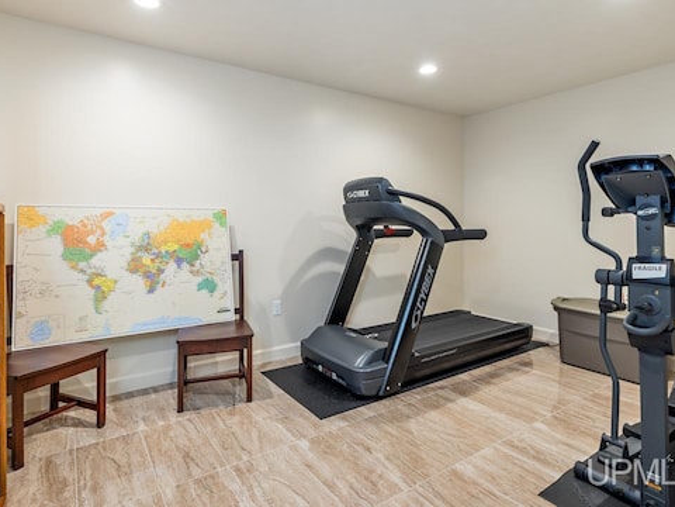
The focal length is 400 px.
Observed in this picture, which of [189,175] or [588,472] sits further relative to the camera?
[189,175]

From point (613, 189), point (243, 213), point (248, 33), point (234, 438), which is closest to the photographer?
point (613, 189)

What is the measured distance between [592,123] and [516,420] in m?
2.85

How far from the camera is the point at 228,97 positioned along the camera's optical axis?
127 inches

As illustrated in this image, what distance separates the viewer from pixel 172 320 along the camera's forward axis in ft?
9.47

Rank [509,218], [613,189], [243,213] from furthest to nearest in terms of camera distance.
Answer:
[509,218] → [243,213] → [613,189]

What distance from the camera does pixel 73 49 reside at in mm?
2627

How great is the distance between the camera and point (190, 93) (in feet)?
10.0

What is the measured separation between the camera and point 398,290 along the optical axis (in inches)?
170

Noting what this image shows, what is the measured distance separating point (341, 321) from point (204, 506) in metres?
1.92

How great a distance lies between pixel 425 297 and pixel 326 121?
1911 millimetres

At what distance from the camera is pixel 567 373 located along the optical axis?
3.27 meters

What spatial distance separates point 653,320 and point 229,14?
8.86 feet

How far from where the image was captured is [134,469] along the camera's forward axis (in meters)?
1.99

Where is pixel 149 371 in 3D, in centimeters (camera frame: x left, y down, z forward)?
(138, 86, 295)

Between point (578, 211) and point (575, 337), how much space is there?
1222 millimetres

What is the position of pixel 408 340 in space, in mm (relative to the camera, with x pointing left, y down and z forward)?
(-492, 602, 2826)

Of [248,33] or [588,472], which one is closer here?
[588,472]

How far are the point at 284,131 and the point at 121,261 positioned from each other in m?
1.69

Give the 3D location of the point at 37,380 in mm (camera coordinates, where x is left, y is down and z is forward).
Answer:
(1541, 652, 2052)

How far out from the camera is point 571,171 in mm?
3907

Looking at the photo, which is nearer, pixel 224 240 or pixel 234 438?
pixel 234 438

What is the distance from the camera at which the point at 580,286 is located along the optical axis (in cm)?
389
